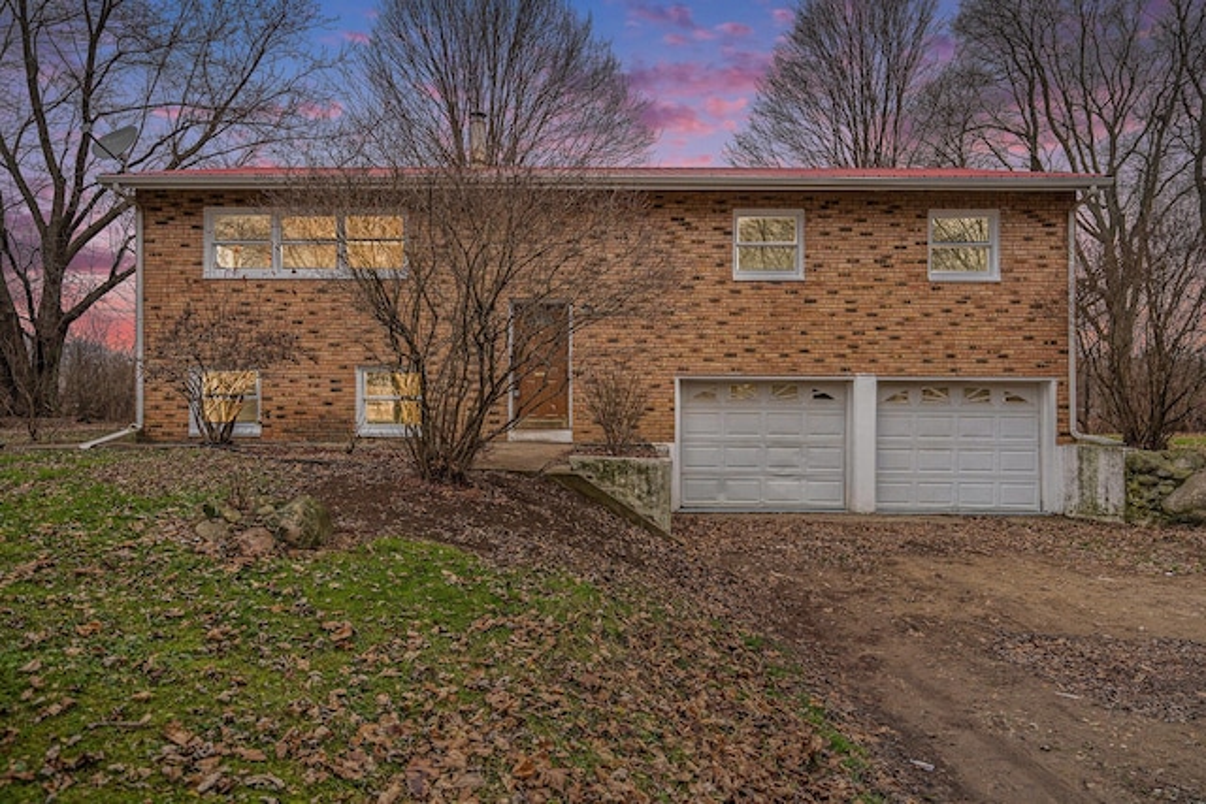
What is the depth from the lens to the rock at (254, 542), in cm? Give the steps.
Edges: (235, 541), (276, 541)
True span across the view ≈ 28.3 cm
Apparent span = 276 − 235 = 41 px
Focal length ≈ 770 px
Distance = focal length × true span ÷ apparent span = 770 × 28.3 ÷ 41 = 531.5 cm
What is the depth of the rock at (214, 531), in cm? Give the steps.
Edges: (194, 531), (230, 531)
True span across the view ≈ 25.5 cm
Apparent span = 230 − 194 = 36 px
Distance = focal length × true span ÷ apparent span = 770 × 25.5 ÷ 36 = 545.4 cm
